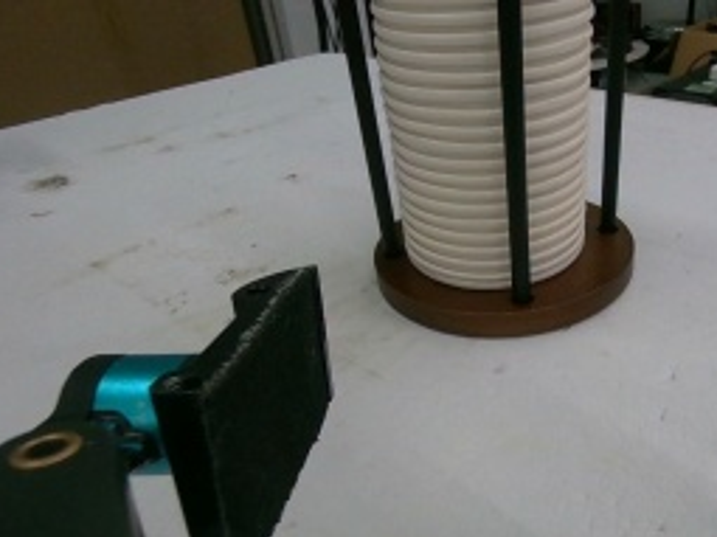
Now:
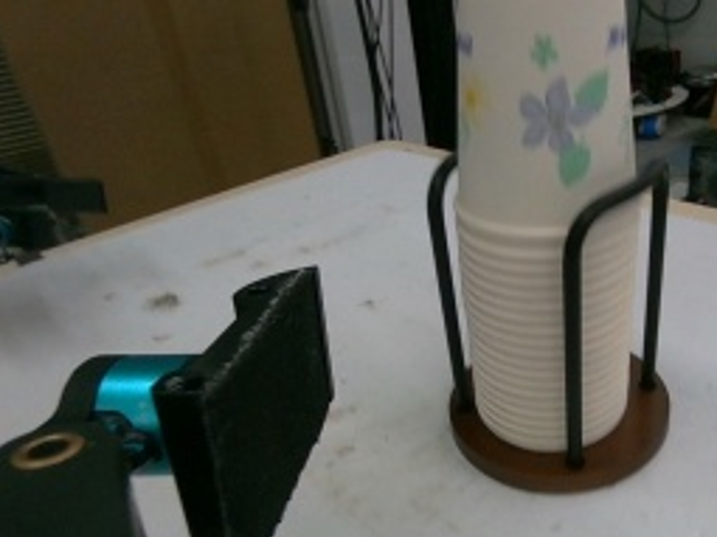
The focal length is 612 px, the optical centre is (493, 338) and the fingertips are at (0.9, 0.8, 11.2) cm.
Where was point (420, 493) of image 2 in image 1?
[337, 342]
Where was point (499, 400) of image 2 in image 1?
[433, 247]
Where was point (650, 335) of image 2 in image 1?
[610, 184]
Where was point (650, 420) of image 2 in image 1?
[611, 259]
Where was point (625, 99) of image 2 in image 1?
out of view
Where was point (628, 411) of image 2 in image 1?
[585, 251]
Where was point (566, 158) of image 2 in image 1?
out of view
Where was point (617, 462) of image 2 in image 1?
[571, 299]
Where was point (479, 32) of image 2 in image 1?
out of view
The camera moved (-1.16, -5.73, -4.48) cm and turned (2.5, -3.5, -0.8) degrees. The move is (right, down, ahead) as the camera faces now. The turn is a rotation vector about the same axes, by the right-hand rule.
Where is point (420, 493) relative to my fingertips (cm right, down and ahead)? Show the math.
Match in image 1: (337, 342)
Lens distortion: small
Corrected for the turn = (337, 342) rotated by (-2.5, 3.5, 0.8) degrees = (376, 367)
Shift in y = 367 - 493 = -126 px
Pixels from centre = 367 - 338 = 29 px
Depth = (focal length * move down - pixels from centre * move ahead) / shift = (612 * (-5.73) - 29 * (-4.48)) / (-126) = (-3506.76 - (-129.92)) / (-126) = -3376.84 / (-126) = 26.8 cm
Right of the camera = (x - centre x) * depth / focal length = (420 - 493) * 26.8 / 612 = -3.2 cm
Down from the camera = (y - centre y) * depth / focal length = (493 - 338) * 26.8 / 612 = 6.8 cm
From the fingertips = (right, down, depth) - fingertips = (-3.2, 6.8, 26.8) - (0.9, 0.8, 11.2) = (-4.1, 6.0, 15.6) cm
Between the fingers? no
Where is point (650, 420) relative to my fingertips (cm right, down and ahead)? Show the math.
Match in image 1: (611, 259)
Lens distortion: small
Corrected for the turn = (611, 259) rotated by (-2.5, 3.5, 0.8) degrees = (651, 287)
Shift in y = 287 - 420 = -133 px
Pixels from centre = 287 - 338 = -51 px
Depth = (focal length * move down - pixels from centre * move ahead) / shift = (612 * (-5.73) - (-51) * (-4.48)) / (-133) = (-3506.76 - 228.48) / (-133) = -3735.24 / (-133) = 28.1 cm
Right of the camera = (x - centre x) * depth / focal length = (650 - 493) * 28.1 / 612 = 7.2 cm
Down from the camera = (y - centre y) * depth / focal length = (420 - 338) * 28.1 / 612 = 3.8 cm
From the fingertips = (right, down, depth) - fingertips = (7.2, 3.8, 28.1) - (0.9, 0.8, 11.2) = (6.3, 3.0, 16.9) cm
Between the fingers? no
